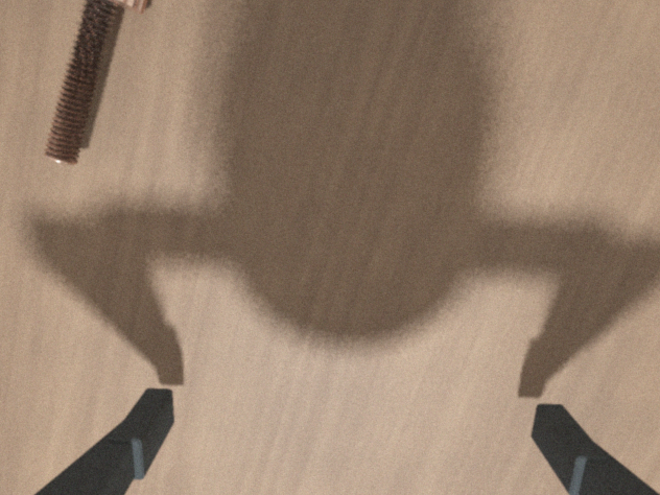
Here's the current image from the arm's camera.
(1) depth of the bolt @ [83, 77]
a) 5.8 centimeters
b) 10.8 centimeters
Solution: b
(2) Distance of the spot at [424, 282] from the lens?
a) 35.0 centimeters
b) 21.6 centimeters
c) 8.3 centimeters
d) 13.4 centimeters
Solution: d
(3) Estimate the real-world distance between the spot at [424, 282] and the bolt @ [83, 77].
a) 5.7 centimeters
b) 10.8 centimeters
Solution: b
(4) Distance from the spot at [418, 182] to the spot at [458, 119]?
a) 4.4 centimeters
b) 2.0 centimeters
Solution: b
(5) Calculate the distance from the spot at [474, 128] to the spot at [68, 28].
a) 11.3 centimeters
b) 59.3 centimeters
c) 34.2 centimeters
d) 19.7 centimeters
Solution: a
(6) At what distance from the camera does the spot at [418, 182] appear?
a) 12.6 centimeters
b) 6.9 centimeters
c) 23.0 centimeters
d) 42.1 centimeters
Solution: a
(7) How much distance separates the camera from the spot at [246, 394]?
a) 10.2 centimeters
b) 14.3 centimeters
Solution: b
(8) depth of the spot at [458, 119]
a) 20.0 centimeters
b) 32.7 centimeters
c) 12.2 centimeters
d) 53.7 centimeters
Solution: c
